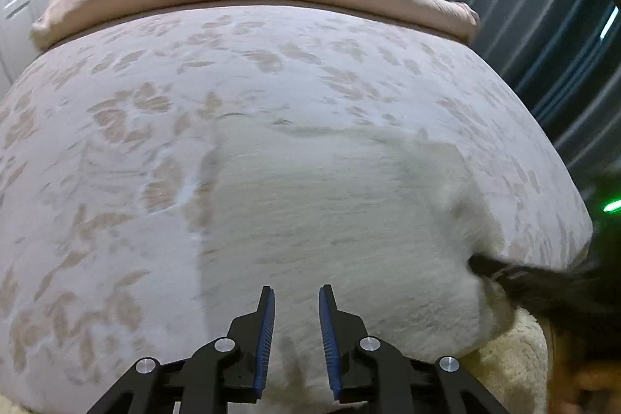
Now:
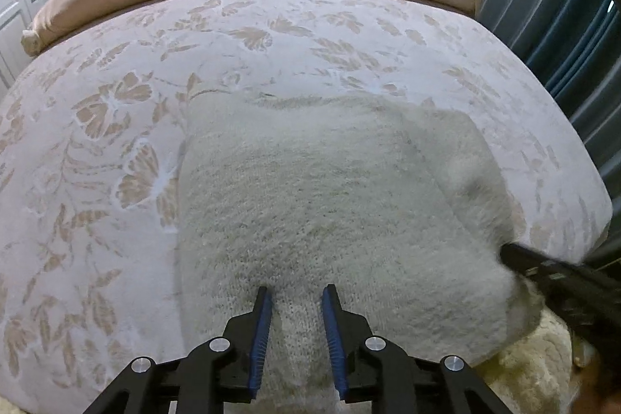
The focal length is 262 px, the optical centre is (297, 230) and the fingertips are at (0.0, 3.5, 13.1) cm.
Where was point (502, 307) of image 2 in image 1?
[480, 307]
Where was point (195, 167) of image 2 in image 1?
[222, 183]
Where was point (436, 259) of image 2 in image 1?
[427, 267]
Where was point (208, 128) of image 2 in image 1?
[234, 150]
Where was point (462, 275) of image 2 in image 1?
[449, 280]
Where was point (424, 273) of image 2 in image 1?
[417, 278]
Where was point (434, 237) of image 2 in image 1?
[426, 249]
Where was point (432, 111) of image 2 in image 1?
[425, 143]
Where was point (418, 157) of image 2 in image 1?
[413, 183]
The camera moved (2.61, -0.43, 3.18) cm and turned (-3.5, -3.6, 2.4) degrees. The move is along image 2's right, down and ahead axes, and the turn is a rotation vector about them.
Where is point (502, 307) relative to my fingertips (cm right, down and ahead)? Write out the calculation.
Match in image 1: (480, 307)
Lens distortion: large, but it has little effect on this depth
Corrected for the turn = (480, 307) rotated by (3.5, 3.6, -2.4) degrees = (505, 285)
Shift in y = 285 - 307 = -22 px
Pixels from centre = 285 - 230 = 55 px
Depth = (focal length × move down - pixels from centre × move ahead) / shift = (262 × (-0.43) - 55 × 3.18) / (-22) = (-112.66 - 174.9) / (-22) = -287.56 / (-22) = 13.1 cm
Right of the camera ≈ 13.8 cm
Down from the camera ≈ 5.2 cm
From the fingertips = (right, down, depth) - fingertips = (13.8, 5.2, 13.1) - (0.0, 3.5, 13.1) = (13.8, 1.7, 0.0) cm
Between the fingers? no
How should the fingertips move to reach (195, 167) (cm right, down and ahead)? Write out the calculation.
Match in image 1: (222, 183)
Lens distortion: too large to triangulate
Depth by eye ≈ 14.6 cm
Right of the camera ≈ -6.2 cm
Down from the camera ≈ -3.8 cm
From the fingertips = (right, down, depth) - fingertips = (-6.2, -3.8, 14.6) - (0.0, 3.5, 13.1) = (-6.2, -7.3, 1.5) cm
Between the fingers? no
